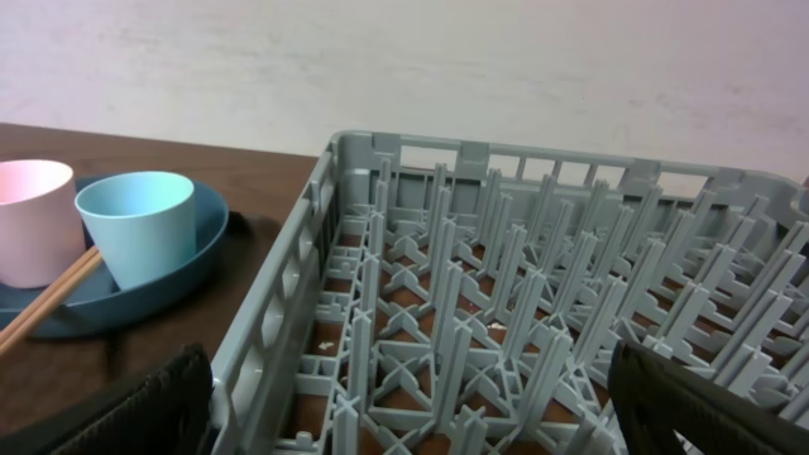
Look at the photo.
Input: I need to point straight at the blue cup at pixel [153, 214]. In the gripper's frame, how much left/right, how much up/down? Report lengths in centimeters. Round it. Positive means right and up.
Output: (-17, -4)
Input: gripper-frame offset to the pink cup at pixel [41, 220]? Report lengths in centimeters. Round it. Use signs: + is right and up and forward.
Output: (-26, -5, 19)
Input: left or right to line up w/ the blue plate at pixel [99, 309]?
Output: left
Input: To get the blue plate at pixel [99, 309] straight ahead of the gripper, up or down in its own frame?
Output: down
